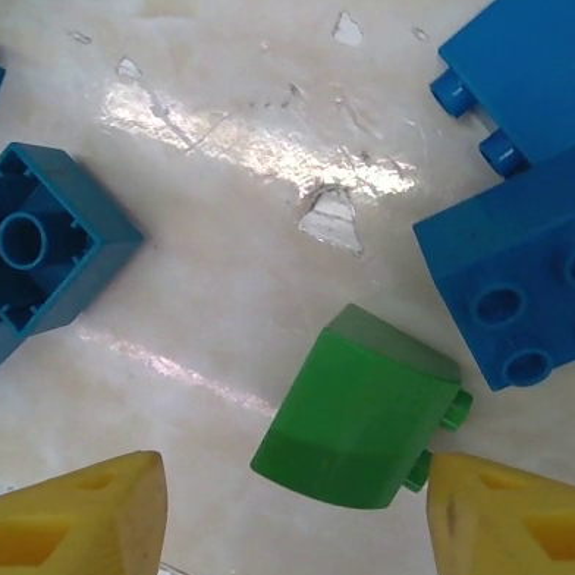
(1) Does the blue plastic bricks seen at column 24, row 251 appear on the right-hand side relative to the gripper? Yes or no?
Solution: No.
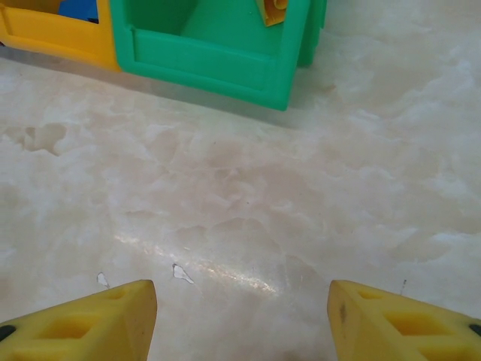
(2) Does the green bin seen at column 218, row 53 appear on the right-hand side relative to the gripper? Yes or no?
Solution: No.
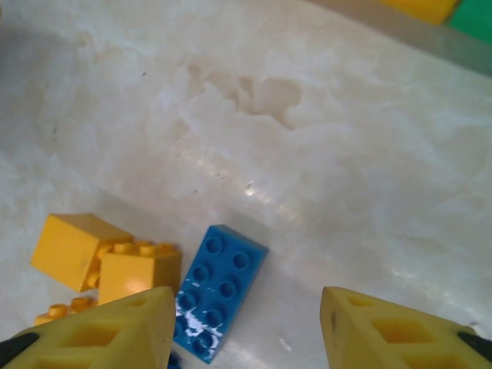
(3) Does the blue brick seen at column 219, row 288 appear on the right-hand side relative to the gripper? Yes or no?
Solution: No.
